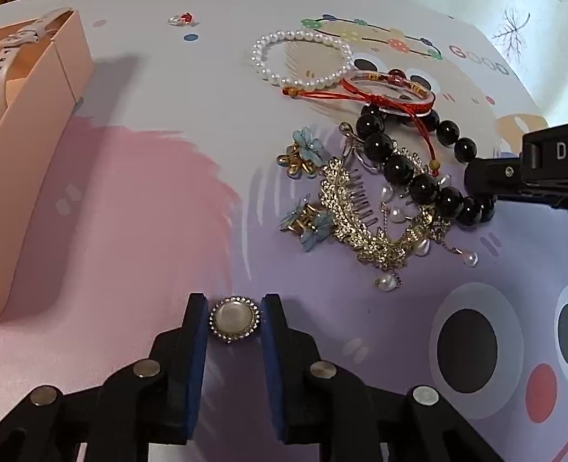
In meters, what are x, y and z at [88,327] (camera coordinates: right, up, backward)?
(-0.077, -0.040, -0.115)

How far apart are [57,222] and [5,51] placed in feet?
0.32

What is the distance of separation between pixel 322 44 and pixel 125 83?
0.14 m

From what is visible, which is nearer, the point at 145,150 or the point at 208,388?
the point at 208,388

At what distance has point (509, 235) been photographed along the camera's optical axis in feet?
0.56

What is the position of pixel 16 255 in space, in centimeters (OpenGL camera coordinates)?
(-12.0, -1.3, -11.8)

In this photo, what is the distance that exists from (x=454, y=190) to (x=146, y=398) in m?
0.15

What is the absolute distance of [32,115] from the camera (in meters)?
0.12

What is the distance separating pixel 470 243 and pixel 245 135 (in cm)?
13.5

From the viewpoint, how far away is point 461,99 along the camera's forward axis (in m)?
0.23

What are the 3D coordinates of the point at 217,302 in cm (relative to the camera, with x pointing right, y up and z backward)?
(-2.5, -2.8, -12.7)

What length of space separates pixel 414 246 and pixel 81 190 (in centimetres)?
16.2

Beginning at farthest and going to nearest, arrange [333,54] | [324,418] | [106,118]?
[333,54]
[106,118]
[324,418]

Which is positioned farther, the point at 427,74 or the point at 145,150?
the point at 427,74

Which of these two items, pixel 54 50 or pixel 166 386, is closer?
pixel 166 386

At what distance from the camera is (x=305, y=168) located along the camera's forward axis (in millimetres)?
164

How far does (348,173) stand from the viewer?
16.5 centimetres

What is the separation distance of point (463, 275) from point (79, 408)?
0.552ft

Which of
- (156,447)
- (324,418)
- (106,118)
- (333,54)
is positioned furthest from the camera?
(333,54)

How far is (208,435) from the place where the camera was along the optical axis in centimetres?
10.6

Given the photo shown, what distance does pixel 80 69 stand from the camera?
161 millimetres

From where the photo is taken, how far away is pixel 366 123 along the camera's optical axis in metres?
0.17

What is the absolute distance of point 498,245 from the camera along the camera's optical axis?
0.17 m
